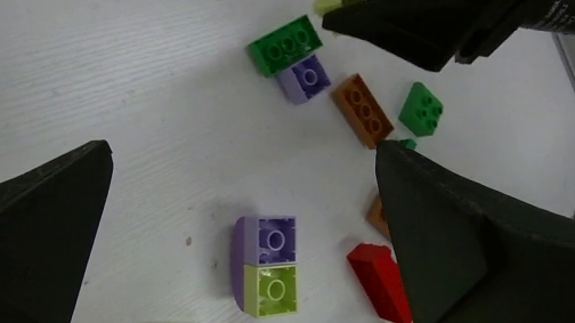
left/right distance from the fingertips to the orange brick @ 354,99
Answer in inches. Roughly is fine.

right by 4 inches

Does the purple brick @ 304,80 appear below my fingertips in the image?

no

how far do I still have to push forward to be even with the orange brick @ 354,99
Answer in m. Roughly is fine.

0.17 meters

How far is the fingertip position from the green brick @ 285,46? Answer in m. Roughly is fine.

0.24 meters

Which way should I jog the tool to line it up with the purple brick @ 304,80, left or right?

right

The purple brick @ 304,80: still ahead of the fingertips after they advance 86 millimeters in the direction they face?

yes

